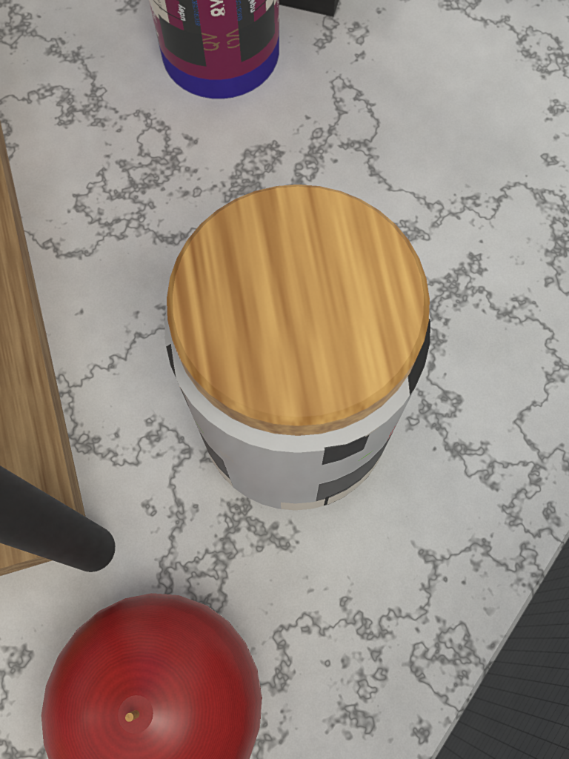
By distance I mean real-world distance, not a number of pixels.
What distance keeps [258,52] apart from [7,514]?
275 mm

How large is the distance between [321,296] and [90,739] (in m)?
0.159

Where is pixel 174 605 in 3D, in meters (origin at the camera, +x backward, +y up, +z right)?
(-0.277, -0.081, -0.039)

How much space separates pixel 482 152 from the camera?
0.398 meters

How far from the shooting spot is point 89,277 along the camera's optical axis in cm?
37.7

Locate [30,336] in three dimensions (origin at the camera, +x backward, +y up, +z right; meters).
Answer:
(-0.349, 0.019, -0.114)

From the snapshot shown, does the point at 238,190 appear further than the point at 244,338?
Yes

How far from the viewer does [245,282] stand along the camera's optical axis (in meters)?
0.227

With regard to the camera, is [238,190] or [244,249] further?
[238,190]

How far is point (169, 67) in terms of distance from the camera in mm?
405

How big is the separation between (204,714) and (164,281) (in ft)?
0.663

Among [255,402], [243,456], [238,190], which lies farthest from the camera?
[238,190]

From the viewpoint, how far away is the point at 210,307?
8.84 inches

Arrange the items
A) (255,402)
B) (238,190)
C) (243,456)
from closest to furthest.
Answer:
(255,402)
(243,456)
(238,190)

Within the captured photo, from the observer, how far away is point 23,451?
1.091 feet

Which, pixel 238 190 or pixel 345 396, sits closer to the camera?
pixel 345 396

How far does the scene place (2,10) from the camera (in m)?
0.429

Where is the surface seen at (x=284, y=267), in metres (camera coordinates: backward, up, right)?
(-0.228, 0.033, 0.000)

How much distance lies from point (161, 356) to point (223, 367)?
0.151 meters

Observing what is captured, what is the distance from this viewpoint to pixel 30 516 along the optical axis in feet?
0.745

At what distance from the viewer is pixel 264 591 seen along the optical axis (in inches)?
12.98

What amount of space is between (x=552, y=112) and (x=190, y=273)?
267 mm

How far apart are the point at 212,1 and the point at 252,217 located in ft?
0.546
